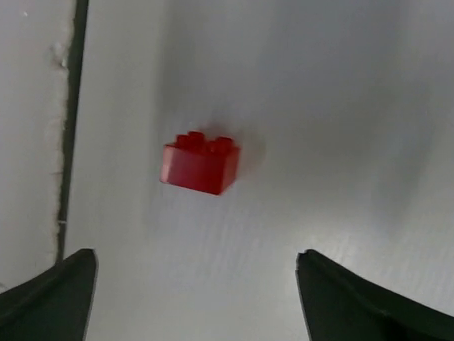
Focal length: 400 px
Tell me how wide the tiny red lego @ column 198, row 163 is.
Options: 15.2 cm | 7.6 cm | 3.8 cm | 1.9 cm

3.8 cm

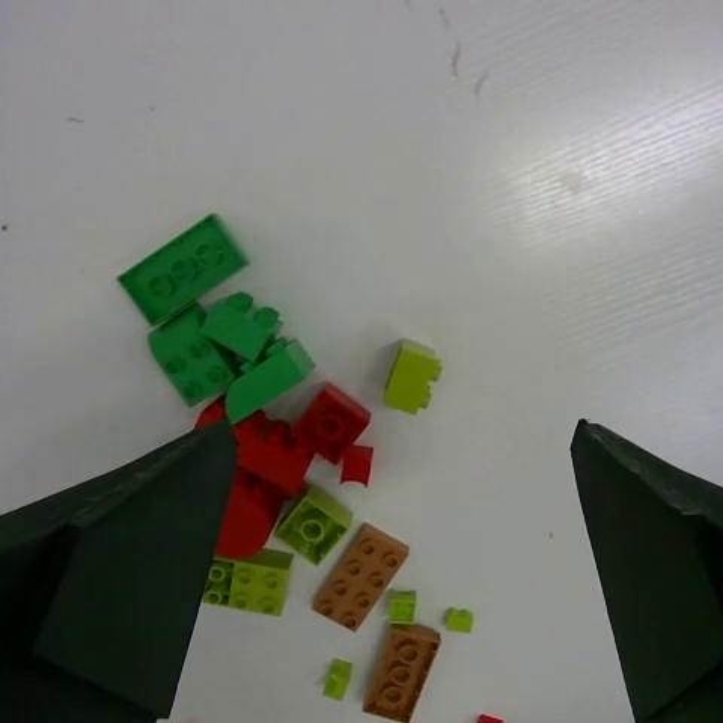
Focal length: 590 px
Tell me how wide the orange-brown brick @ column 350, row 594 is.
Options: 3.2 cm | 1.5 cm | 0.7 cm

3.2 cm

